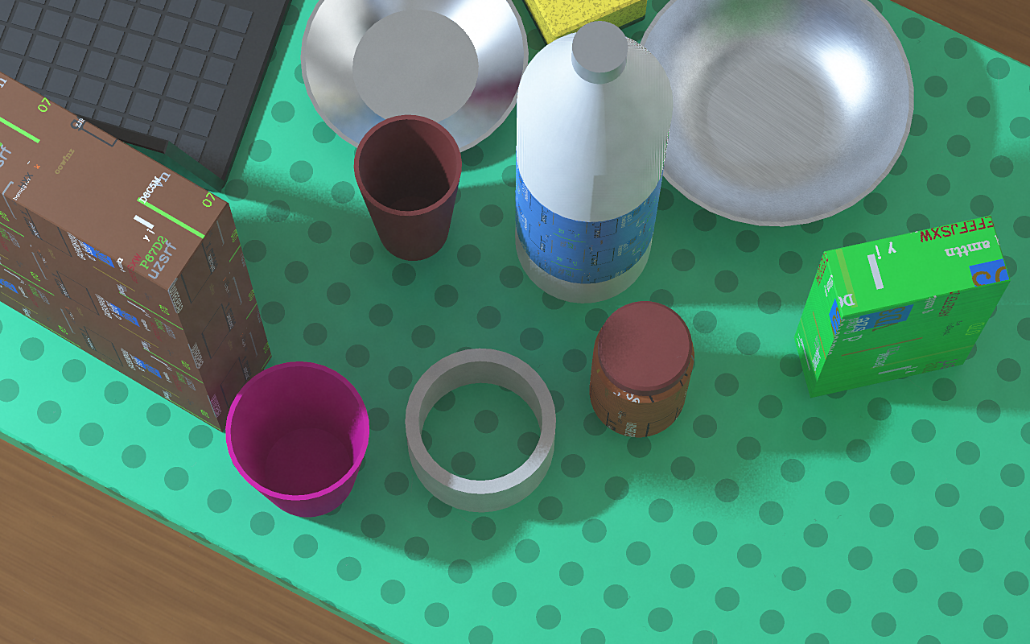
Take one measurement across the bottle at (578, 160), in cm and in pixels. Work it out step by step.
Real size ≈ 8.5 cm
Edges: (516, 152), (662, 171)
Size in pixels = √((662 - 516)² + (171 - 152)²) = 147 px
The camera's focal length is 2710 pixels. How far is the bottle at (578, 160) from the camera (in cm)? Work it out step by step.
Depth = focal length · real size / size in pixels = 2710 · 8.5 / 147 = 156.7 cm
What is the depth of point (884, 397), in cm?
171.5
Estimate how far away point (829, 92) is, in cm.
177.2
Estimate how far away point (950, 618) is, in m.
1.672
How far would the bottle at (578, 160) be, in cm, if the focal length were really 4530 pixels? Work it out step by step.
Depth = focal length · real size / size in pixels = 4530 · 8.5 / 147 = 261.9 cm
